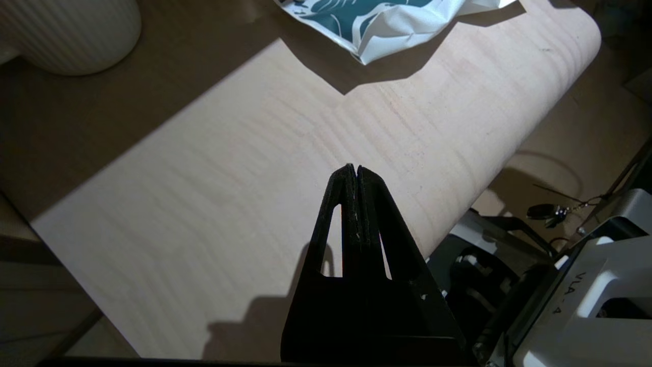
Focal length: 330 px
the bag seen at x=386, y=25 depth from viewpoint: 9.1 inches.
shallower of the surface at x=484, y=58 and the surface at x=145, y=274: The surface at x=145, y=274.
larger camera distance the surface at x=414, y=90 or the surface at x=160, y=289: The surface at x=414, y=90.
